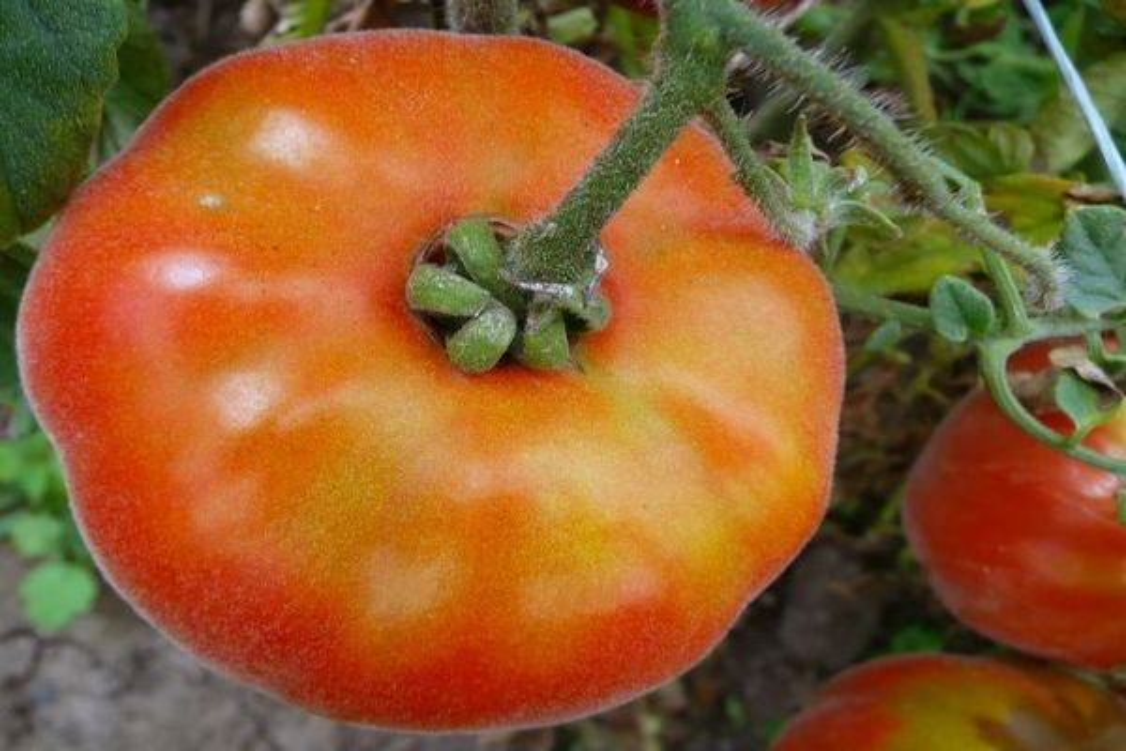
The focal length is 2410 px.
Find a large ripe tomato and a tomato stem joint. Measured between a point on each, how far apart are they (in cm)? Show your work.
Large ripe tomato: at (368, 421), depth ≈ 31.5 cm
Tomato stem joint: at (496, 303), depth ≈ 32.6 cm
Offset in the image plane ≈ 2.3 cm
Depth offset = 32.6 − 31.5 = 1.1 cm
Straight-line distance = √(offset in the image plane² + depth offset²) = √(2.3² + 1.1²) = 2.5 cm
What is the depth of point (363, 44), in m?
0.34
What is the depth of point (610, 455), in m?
0.32
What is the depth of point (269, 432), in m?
0.32
